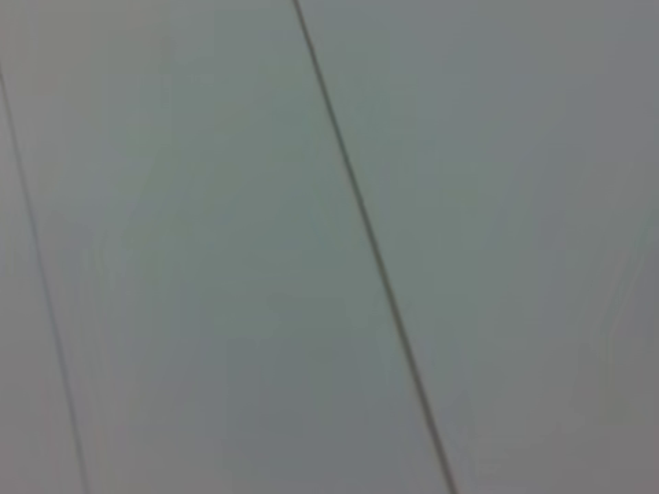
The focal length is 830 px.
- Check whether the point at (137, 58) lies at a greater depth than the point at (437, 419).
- Yes
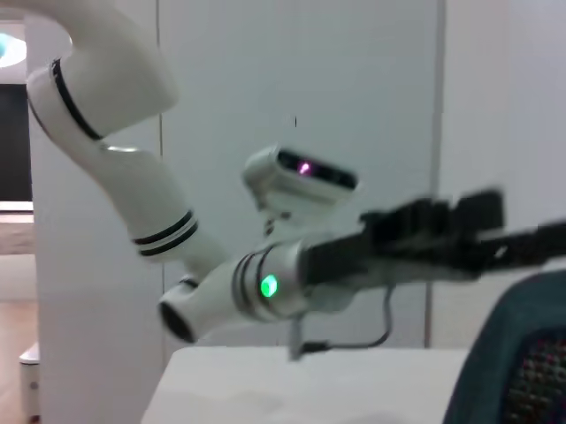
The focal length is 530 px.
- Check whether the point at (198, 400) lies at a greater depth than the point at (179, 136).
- No
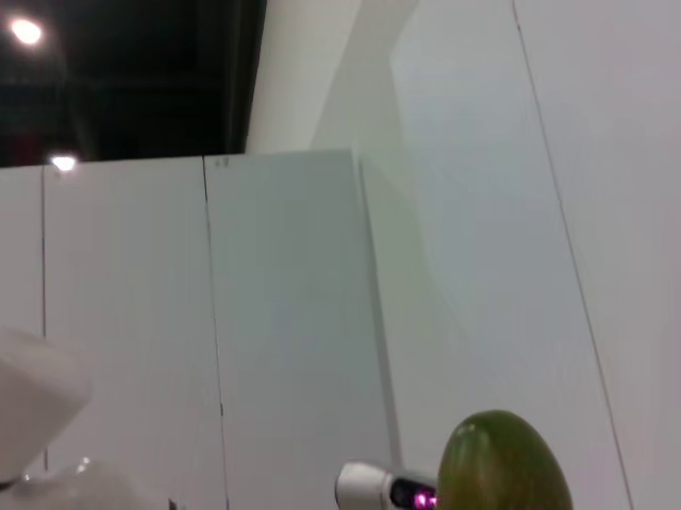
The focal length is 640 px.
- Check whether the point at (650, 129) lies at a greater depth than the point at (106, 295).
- No
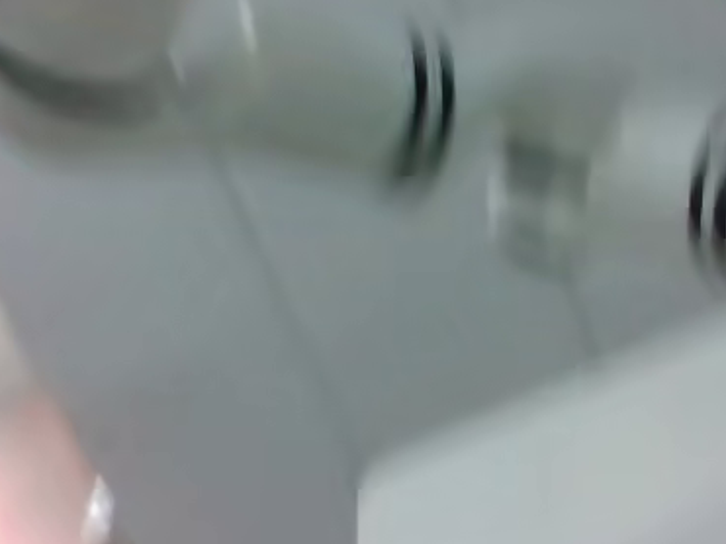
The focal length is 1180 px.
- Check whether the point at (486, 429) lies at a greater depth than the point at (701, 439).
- Yes
